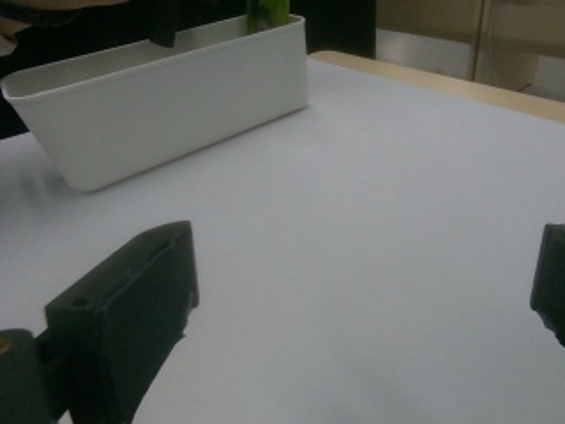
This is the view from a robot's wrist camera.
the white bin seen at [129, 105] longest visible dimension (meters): 0.256
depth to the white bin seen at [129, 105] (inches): 13.0
